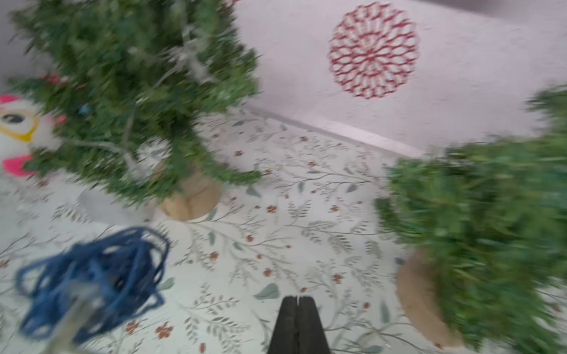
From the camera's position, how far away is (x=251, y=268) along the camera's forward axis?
0.354 metres

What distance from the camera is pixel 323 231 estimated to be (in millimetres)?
402

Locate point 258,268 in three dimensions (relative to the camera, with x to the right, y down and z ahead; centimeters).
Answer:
(-3.4, 11.8, 35.5)

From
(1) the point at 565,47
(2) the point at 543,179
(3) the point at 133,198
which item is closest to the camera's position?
(2) the point at 543,179

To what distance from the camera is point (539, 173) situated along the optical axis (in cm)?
15.9

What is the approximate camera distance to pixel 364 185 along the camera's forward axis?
0.478 meters

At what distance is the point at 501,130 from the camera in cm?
47.6

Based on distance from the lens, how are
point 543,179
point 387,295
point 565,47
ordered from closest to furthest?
point 543,179
point 387,295
point 565,47

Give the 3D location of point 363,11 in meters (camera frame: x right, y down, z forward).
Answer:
(0.148, -0.284, 0.445)

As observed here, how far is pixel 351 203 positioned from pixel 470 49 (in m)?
0.330

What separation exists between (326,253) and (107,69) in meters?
0.326

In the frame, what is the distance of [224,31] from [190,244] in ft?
0.872

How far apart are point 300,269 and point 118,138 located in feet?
0.862

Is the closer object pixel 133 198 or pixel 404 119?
pixel 133 198

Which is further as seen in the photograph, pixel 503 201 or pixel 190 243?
pixel 190 243

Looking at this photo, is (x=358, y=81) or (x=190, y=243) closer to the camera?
(x=190, y=243)

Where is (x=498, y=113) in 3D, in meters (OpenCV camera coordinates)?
(0.421, -0.115, 0.461)

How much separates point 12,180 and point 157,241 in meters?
0.264

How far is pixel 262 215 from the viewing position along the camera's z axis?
0.413 m

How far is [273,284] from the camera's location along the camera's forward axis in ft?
1.121

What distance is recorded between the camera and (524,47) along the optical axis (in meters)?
0.388

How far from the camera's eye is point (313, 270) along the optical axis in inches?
14.10
